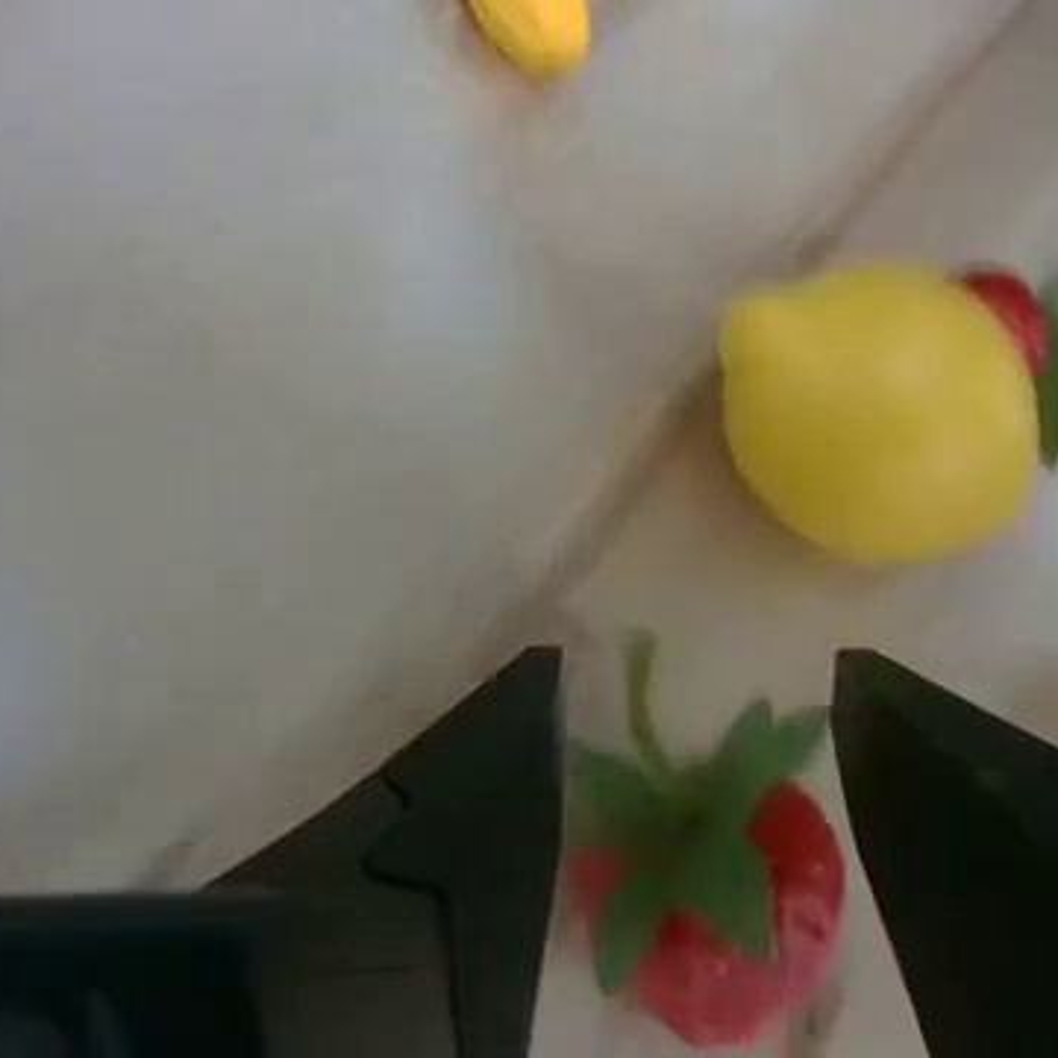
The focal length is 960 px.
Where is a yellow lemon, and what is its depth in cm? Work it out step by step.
Pixel: (877, 377)
Edge pixels: (724, 420), (1035, 406)
Size in pixels = sqrt((1035 - 724)^2 + (420 - 406)^2) = 311 px
Real size: about 4.6 cm
Distance from the camera = focal length * real size / size in pixels = 960 * 4.6 / 311 = 14.2 cm
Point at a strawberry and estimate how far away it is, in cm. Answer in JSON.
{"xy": [706, 877], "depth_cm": 11.8}
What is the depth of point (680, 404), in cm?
15.7
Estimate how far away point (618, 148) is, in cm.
16.6
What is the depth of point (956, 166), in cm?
22.1
